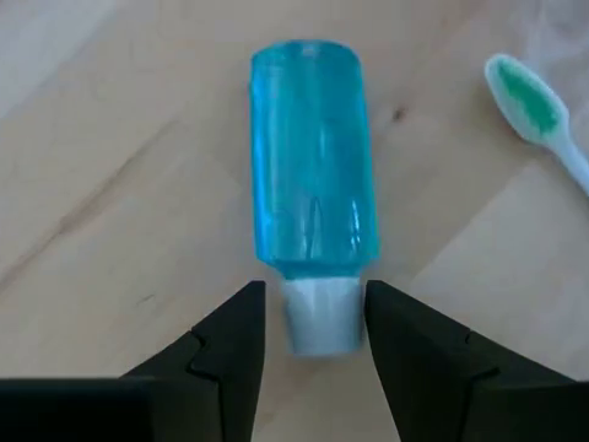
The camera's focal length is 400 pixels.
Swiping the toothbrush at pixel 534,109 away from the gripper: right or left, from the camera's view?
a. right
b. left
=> a
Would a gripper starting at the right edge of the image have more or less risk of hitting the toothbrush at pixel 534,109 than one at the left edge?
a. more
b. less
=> a
